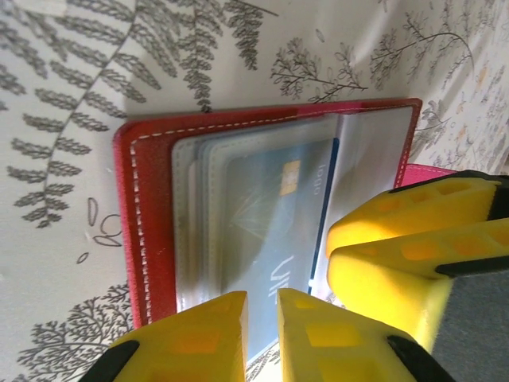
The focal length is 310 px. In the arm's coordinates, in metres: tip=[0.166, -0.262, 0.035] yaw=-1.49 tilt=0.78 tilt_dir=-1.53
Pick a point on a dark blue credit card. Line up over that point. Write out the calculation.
Dark blue credit card: at (270, 215)
Where the gripper would land: (233, 282)
Offset right in the picture: about 0.018 m
Offset up in the picture: about 0.019 m
Picture right, in the arm's axes = (cos(yaw), sin(yaw)) = (cos(-1.49), sin(-1.49)) = (0.081, -0.997)
Picture up, in the arm's axes = (-sin(yaw), cos(yaw)) = (0.997, 0.081)
Move = offset right * picture right + offset up * picture up = 0.018 * (0.081, -0.997) + 0.019 * (0.997, 0.081) = (0.020, -0.016) m
Goal = tip + move = (0.166, -0.262) + (0.020, -0.016) = (0.186, -0.278) m
Distance to move = sqrt(0.020^2 + (-0.016)^2) = 0.026 m
Lined up already (within 0.02 m)? 0.026 >= 0.02, so no
